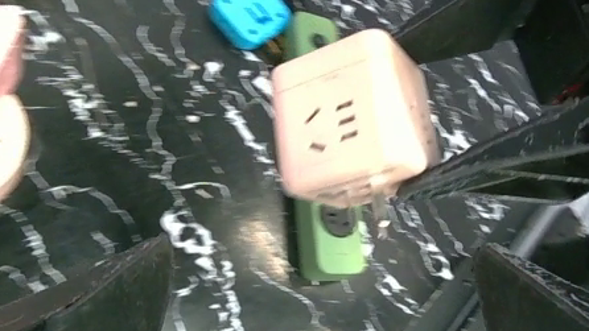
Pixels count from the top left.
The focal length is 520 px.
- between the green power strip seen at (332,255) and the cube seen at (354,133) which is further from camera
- the green power strip
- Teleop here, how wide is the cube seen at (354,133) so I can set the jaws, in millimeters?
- Something like 68 mm.
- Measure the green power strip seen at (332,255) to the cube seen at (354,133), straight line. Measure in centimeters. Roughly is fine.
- Roughly 23 cm in a straight line.
